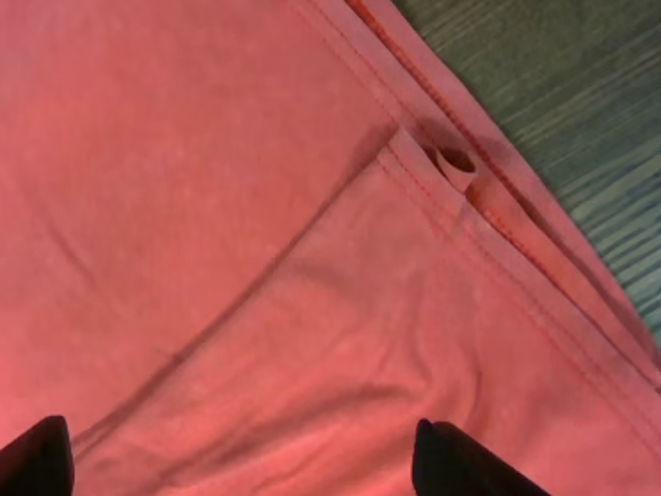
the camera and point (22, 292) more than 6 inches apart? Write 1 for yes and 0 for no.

1

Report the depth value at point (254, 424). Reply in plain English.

Relative to the camera, point (254, 424) sits at a depth of 9.5 inches.

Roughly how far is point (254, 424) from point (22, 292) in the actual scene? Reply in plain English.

Going straight from point (254, 424) to point (22, 292) covers 4.7 inches.

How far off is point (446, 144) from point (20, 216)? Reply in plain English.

The straight-line distance between point (20, 216) and point (446, 144) is 7.3 inches.

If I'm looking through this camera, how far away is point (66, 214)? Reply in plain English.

The range from the camera to point (66, 214) is 9.5 inches.

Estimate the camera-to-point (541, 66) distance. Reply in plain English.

Point (541, 66) lies at roughly 8.5 inches from the camera.

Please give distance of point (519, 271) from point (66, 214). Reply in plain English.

Point (519, 271) and point (66, 214) are 7.3 inches apart.

